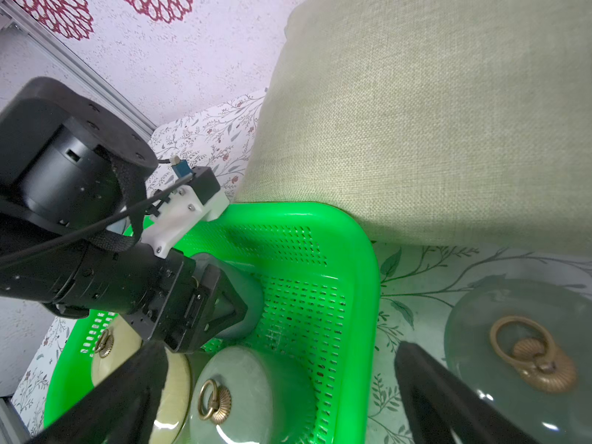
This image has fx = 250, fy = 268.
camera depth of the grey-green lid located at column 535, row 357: 127 millimeters
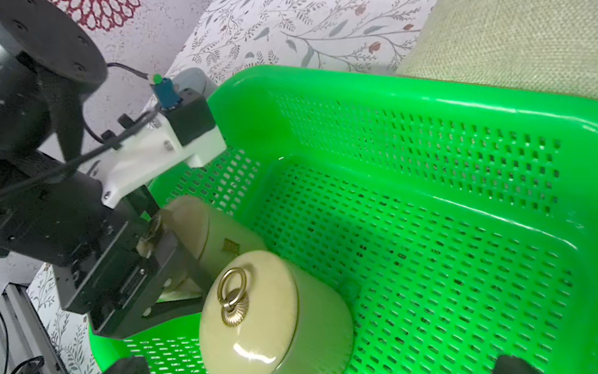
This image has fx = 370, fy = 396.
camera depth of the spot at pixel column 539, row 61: 186 millimeters
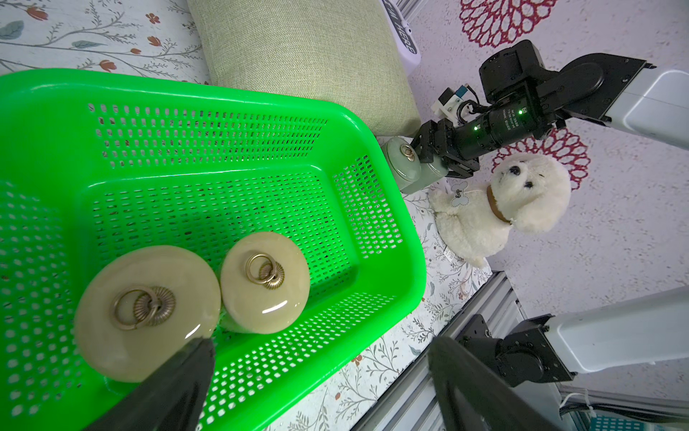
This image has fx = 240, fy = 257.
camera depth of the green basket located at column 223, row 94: 236 millimeters
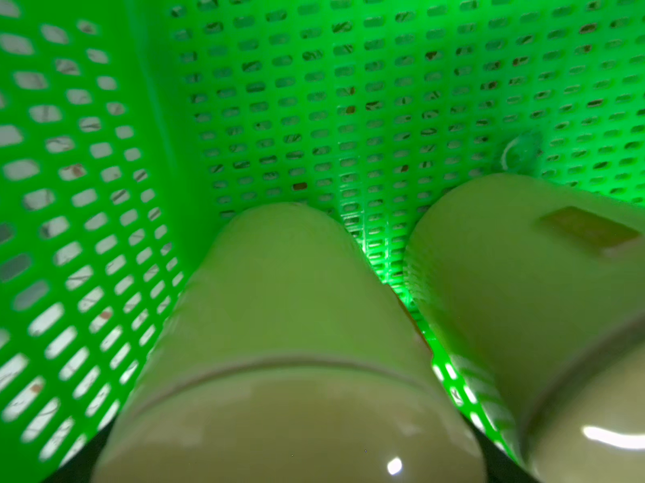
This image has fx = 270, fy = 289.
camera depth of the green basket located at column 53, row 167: 66 millimeters
